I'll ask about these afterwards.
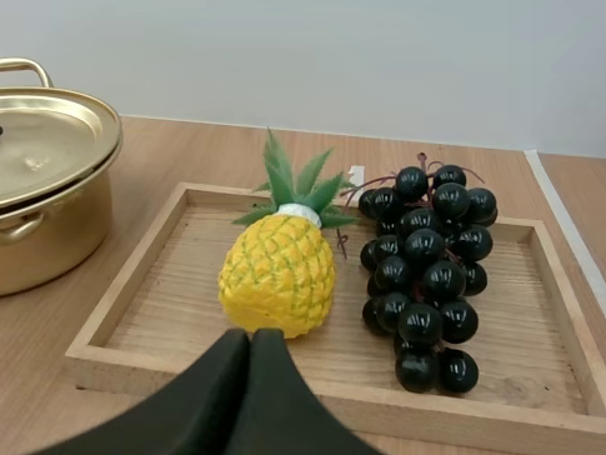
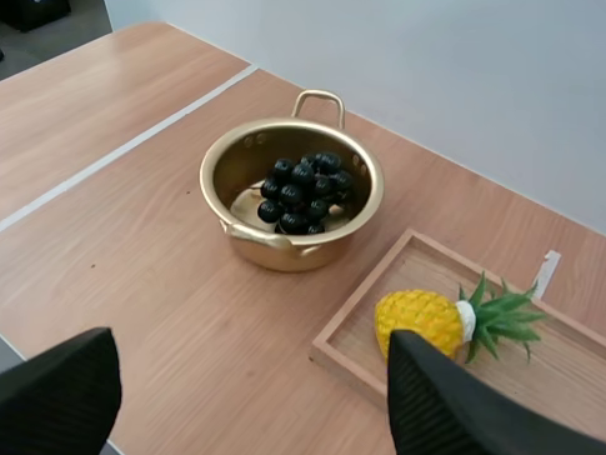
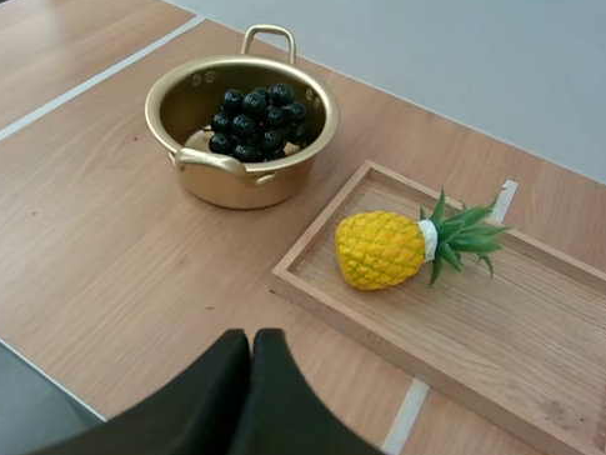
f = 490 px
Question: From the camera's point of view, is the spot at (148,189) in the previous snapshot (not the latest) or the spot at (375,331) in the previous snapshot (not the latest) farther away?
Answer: The spot at (148,189) in the previous snapshot (not the latest).

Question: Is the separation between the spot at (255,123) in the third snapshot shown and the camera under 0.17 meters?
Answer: No.

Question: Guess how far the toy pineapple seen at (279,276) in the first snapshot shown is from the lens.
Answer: 0.229 meters.

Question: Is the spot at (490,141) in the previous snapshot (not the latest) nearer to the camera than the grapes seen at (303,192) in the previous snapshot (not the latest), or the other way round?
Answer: The grapes seen at (303,192) in the previous snapshot (not the latest).

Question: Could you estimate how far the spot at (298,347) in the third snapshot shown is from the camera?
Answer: 0.356 meters.

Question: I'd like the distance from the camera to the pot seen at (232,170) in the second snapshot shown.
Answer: 0.487 meters.

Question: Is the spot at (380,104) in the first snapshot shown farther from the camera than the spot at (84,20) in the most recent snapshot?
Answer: No.

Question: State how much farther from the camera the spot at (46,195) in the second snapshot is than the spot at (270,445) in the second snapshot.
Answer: 0.148 meters.

